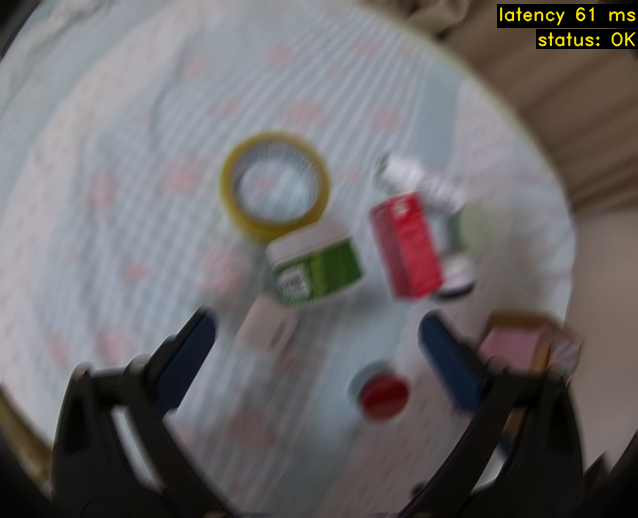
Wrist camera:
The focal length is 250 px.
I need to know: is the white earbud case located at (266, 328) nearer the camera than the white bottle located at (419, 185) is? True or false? true
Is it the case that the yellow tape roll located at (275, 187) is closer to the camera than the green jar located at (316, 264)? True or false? false
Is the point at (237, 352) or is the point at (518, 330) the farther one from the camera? point at (518, 330)
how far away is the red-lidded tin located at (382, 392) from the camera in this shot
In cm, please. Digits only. 19.0
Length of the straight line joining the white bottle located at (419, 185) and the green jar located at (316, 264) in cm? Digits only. 14.8
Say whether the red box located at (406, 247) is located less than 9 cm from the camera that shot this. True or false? false
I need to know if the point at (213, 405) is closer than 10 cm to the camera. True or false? false
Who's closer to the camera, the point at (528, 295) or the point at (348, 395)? point at (348, 395)
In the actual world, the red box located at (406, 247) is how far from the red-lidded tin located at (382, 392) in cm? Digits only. 13.5
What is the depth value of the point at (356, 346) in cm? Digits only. 22.4
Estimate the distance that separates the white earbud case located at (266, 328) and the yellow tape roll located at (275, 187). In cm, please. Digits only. 12.7
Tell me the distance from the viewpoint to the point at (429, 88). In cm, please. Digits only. 31.2
